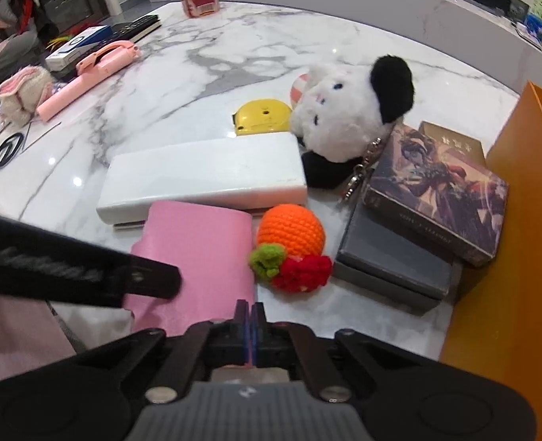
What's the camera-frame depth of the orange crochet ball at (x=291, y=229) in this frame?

171 mm

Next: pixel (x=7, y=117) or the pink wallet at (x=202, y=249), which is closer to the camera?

the pink wallet at (x=202, y=249)

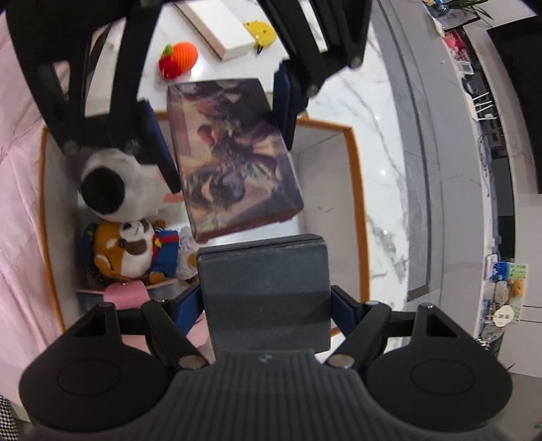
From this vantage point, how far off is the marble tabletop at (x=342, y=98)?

388 mm

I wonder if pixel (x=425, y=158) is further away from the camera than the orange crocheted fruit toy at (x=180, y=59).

yes

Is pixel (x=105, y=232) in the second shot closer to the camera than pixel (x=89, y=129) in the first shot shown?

yes

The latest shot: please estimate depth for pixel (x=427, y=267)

1259 mm

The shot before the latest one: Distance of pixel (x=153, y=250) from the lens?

162 mm

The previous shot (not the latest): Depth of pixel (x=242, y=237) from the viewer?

180 mm

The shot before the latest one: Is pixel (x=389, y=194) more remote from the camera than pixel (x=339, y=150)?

no

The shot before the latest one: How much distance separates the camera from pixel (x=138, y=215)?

201 mm

